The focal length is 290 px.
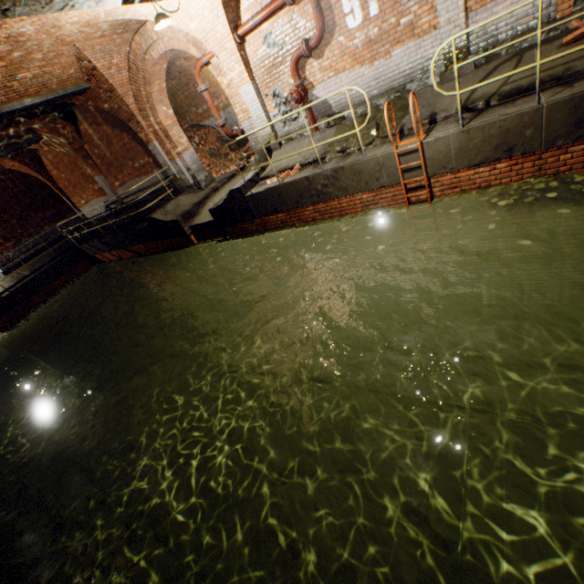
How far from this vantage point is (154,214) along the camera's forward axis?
35.0ft

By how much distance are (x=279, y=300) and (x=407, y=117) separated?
6.84 metres

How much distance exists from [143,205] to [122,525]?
474 inches

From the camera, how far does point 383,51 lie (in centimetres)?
652

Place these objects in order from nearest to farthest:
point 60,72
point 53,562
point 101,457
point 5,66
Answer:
point 5,66
point 53,562
point 60,72
point 101,457

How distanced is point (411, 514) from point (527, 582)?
1.75 metres

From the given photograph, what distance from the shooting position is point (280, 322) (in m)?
10.9

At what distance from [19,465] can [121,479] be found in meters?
5.92

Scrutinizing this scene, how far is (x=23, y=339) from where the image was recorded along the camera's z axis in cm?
1356

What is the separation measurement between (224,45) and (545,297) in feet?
32.3

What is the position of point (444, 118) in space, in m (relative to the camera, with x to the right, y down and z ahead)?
(2.98, -3.38, 5.68)

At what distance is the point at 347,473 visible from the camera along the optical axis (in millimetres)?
6730

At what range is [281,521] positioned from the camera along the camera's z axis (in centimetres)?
655

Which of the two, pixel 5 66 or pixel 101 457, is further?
pixel 101 457

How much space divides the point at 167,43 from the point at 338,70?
5.24 metres

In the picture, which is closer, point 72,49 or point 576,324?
point 576,324

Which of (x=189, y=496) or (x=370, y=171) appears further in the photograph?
(x=189, y=496)

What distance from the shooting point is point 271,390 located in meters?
9.31

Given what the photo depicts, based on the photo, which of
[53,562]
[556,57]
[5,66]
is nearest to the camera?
[556,57]

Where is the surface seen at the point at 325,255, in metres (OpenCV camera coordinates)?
(0.96, -1.04, 8.41)

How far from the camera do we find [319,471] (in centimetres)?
702

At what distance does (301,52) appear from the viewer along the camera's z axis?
703 centimetres

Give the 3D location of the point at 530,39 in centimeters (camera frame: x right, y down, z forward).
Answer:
(444, -470, 544)
